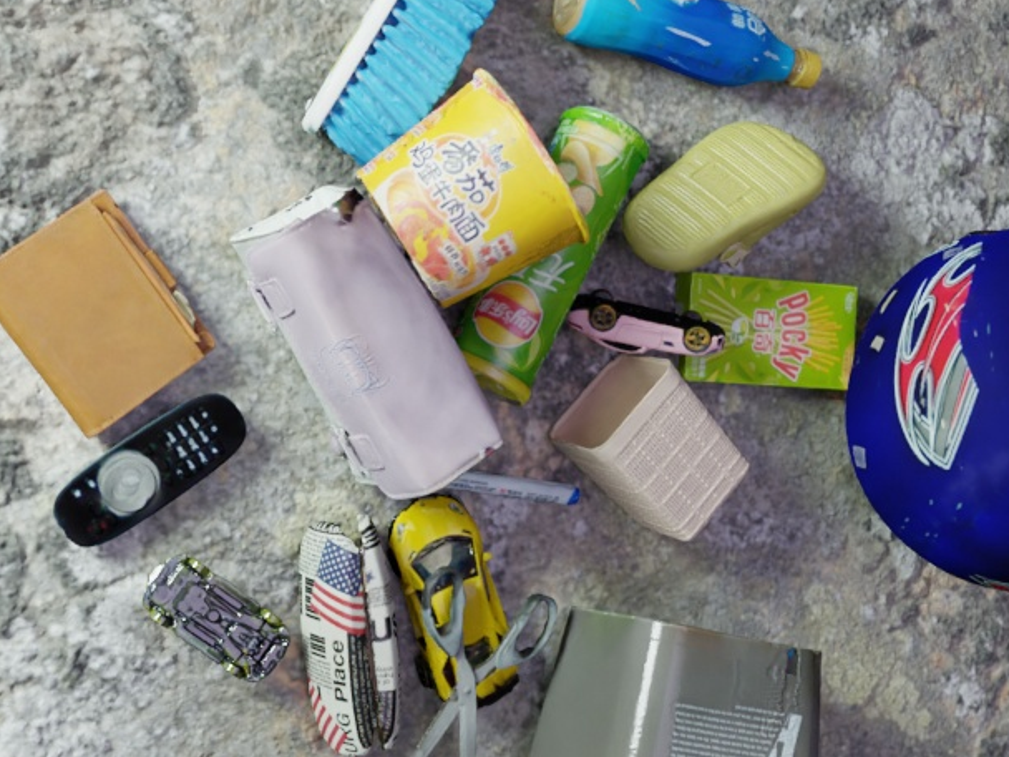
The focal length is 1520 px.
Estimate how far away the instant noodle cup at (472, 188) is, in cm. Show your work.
Edge pixels: (476, 70), (584, 242)
Actual size parallel to the image plane: about 13.5 cm
Apparent size = sqrt((584 - 476)^2 + (242 - 70)^2) = 203 px
Distance = focal length * actual size / apparent size = 1520 * 13.5 / 203 = 101.1 cm
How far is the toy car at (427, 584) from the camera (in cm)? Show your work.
Edge pixels: (432, 495), (480, 705)
Actual size parallel to the image plane: about 15.4 cm
Apparent size = sqrt((480 - 432)^2 + (705 - 495)^2) = 215 px
Distance = focal length * actual size / apparent size = 1520 * 15.4 / 215 = 108.9 cm
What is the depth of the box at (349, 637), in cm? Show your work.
Edge pixels: (335, 523), (362, 756)
Actual size parallel to the image plane: about 16.1 cm
Apparent size = sqrt((362 - 335)^2 + (756 - 523)^2) = 235 px
Distance = focal length * actual size / apparent size = 1520 * 16.1 / 235 = 104.1 cm
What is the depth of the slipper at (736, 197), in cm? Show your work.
Edge pixels: (645, 262), (796, 137)
Actual size parallel to the image plane: about 15.0 cm
Apparent size = sqrt((796 - 645)^2 + (262 - 137)^2) = 196 px
Distance = focal length * actual size / apparent size = 1520 * 15.0 / 196 = 116.3 cm
